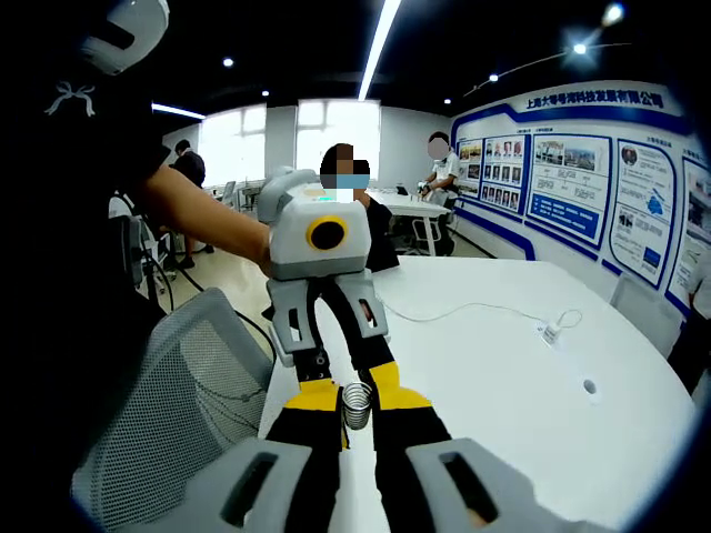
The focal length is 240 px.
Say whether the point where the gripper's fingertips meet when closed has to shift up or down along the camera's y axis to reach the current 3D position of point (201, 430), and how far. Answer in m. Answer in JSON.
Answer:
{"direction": "down", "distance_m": 0.132}

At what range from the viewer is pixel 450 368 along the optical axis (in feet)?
1.185

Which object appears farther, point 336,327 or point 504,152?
point 504,152

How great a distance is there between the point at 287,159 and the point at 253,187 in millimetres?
885

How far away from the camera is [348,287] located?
18.3 cm

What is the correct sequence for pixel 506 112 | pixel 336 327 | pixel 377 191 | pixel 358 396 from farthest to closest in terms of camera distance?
pixel 377 191, pixel 506 112, pixel 336 327, pixel 358 396

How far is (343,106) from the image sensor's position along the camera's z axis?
3.687 metres

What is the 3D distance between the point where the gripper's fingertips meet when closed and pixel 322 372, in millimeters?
31

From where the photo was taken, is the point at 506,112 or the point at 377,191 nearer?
the point at 506,112

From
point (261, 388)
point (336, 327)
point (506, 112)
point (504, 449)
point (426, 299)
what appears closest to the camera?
point (504, 449)

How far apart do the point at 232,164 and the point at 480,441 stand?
5315 millimetres

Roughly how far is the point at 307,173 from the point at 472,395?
0.370 meters

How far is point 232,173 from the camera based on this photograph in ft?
13.313

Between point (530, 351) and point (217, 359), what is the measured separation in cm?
56.9

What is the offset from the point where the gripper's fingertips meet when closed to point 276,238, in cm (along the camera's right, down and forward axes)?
(-6.1, -8.7, 2.7)

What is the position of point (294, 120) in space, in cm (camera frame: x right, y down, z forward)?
(-126.1, -304.2, 375.5)

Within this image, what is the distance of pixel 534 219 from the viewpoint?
2121 mm

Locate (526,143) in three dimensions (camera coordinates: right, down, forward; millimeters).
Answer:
(2039, -1613, 1991)

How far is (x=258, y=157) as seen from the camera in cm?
398.6

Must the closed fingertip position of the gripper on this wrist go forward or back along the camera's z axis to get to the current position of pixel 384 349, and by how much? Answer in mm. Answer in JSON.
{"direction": "forward", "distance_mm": 33}

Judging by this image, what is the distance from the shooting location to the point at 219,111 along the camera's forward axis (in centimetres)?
345.5

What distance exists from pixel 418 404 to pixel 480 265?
0.844 m

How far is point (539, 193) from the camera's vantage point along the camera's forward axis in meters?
1.976

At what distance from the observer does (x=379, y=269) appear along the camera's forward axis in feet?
2.386

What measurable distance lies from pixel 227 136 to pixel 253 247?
17.147ft

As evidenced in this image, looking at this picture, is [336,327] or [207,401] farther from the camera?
[336,327]

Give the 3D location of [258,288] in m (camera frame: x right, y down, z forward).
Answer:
(-1.003, 0.126, 2.184)
